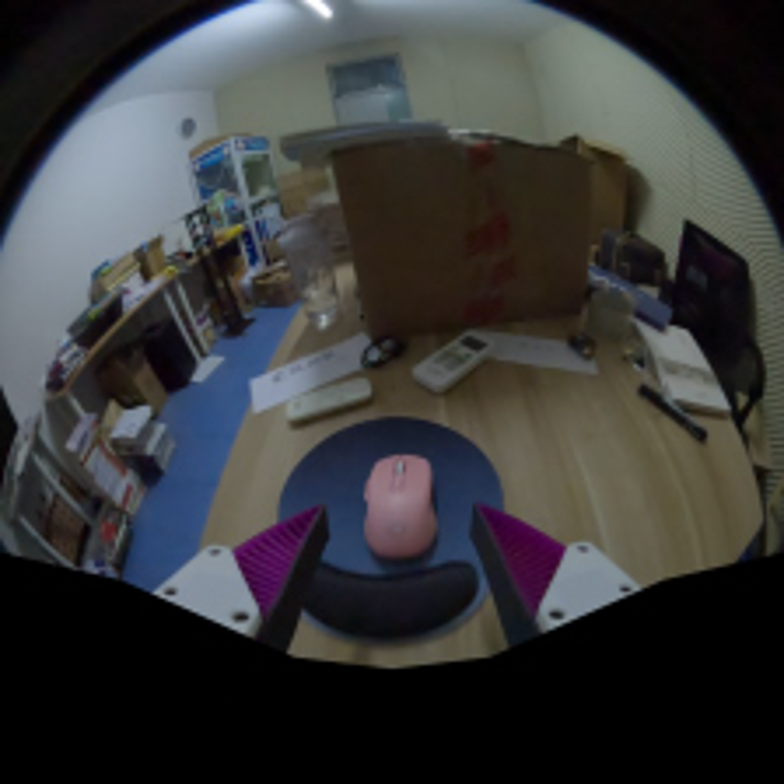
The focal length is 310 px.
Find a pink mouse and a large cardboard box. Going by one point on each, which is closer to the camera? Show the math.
Pink mouse: pixel (397, 491), depth ≈ 25.8 cm
Large cardboard box: pixel (446, 236), depth ≈ 39.1 cm
Depths: 25.8 < 39.1
Answer: pink mouse
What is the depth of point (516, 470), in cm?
29.5
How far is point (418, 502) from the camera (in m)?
0.247
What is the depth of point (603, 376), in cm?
37.2
